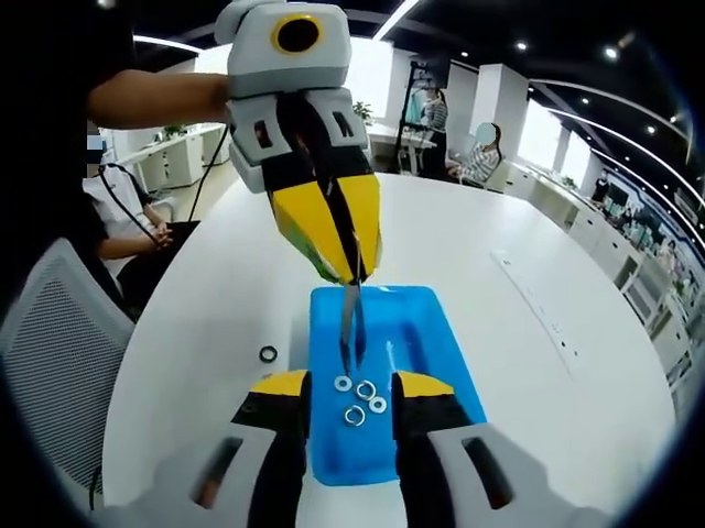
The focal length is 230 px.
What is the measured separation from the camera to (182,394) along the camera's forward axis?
152 mm

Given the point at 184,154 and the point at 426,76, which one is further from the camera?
the point at 184,154

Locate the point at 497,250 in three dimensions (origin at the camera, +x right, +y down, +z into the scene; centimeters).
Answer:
(30.0, -4.1, 42.1)

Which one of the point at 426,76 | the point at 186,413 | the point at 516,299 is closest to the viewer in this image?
the point at 186,413

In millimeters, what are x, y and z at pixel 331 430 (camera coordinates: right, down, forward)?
(-18, 132, 157)

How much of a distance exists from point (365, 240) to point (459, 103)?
459.0cm

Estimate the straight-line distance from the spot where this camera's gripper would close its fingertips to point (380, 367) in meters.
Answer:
0.093

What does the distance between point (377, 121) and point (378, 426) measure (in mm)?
4300

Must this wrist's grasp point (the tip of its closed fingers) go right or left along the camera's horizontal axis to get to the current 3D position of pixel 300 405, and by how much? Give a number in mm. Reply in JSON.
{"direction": "left", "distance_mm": 25}

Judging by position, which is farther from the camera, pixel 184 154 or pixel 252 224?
pixel 184 154

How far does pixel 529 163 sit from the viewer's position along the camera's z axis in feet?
11.087

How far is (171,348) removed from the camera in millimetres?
185

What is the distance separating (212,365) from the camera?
185 mm

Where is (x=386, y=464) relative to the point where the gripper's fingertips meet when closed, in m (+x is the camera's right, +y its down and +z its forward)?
(0.022, 0.092, 0.009)

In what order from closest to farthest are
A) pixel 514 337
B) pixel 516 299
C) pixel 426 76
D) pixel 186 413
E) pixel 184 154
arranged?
pixel 186 413 → pixel 514 337 → pixel 516 299 → pixel 426 76 → pixel 184 154

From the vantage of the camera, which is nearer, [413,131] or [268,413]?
[268,413]

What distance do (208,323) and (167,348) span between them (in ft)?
0.196

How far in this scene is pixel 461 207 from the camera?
1.906 feet

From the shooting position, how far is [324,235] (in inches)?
3.69

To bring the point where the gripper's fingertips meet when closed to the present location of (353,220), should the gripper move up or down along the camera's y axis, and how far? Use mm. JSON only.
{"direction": "up", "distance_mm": 83}

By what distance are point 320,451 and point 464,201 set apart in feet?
2.284

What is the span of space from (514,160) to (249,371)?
16.046 feet

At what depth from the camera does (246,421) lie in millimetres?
63

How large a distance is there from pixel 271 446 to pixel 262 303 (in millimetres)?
221

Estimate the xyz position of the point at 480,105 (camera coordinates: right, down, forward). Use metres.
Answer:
(2.228, -2.889, 2.865)

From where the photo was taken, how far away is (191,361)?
18.2 centimetres

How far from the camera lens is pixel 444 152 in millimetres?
2130
